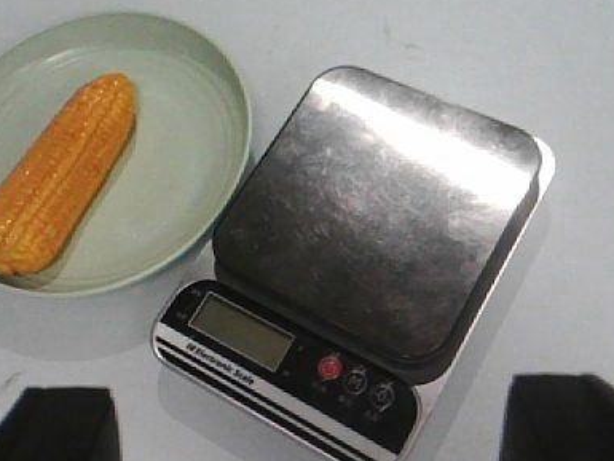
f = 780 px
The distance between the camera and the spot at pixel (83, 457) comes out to 9 cm.
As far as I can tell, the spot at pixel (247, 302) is 41 cm from the camera.
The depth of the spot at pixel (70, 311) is 45 cm.
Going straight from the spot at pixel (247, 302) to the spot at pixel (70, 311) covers 11 cm.
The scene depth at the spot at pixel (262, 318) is 41 cm.
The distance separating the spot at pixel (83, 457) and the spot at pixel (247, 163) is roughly 39 cm.
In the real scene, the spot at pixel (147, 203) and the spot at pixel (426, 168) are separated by 17 cm, point to point.
